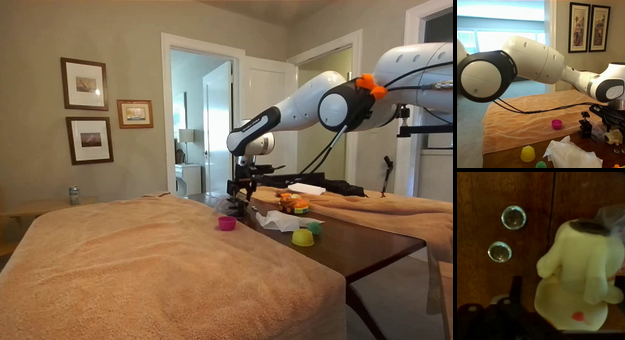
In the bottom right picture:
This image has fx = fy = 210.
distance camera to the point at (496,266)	185 millimeters.
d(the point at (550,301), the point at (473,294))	85 millimeters.
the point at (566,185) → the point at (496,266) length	91 millimeters.
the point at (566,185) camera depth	155 millimeters.
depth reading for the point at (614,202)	164 millimeters.
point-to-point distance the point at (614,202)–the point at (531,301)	118 millimeters.
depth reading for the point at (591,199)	161 millimeters.
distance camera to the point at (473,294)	199 millimeters.
